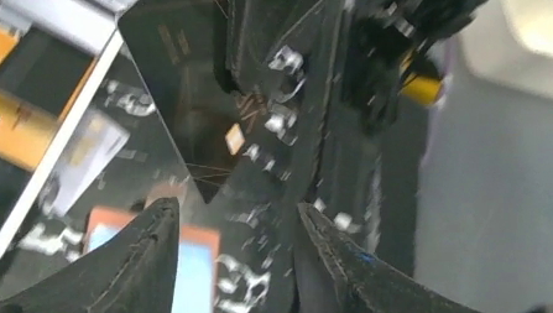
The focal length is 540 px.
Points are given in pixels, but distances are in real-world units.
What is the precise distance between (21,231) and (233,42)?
25.9cm

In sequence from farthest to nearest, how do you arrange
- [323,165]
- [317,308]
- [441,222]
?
[441,222] → [323,165] → [317,308]

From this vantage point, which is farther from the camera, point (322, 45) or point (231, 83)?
point (322, 45)

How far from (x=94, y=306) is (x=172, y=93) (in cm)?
10.7

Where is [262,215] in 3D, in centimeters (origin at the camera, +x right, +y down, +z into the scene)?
(-1.2, 5.2, 47.1)

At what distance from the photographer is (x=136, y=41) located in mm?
157

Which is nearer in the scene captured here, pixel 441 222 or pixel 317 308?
pixel 317 308

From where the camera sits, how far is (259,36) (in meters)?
0.199

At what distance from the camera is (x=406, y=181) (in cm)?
57.2

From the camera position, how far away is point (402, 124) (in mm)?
601

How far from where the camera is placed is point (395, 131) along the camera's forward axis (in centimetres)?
59.1

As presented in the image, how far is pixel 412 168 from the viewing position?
1.912 ft

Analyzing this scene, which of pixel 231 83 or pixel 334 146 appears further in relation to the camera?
pixel 334 146

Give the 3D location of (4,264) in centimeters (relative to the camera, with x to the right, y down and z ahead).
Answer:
(-18.6, 7.4, 35.4)

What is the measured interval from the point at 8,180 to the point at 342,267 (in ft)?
1.076

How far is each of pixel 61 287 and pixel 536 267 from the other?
63.8cm

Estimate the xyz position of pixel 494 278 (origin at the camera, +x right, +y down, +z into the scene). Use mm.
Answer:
(230, 130, 582)

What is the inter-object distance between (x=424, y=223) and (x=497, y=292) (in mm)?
110

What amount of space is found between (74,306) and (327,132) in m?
0.478

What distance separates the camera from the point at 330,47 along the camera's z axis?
590 millimetres

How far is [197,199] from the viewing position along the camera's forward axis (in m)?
0.445

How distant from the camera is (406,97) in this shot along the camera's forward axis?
0.622 meters

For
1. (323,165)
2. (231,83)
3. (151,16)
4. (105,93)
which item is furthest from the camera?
(323,165)
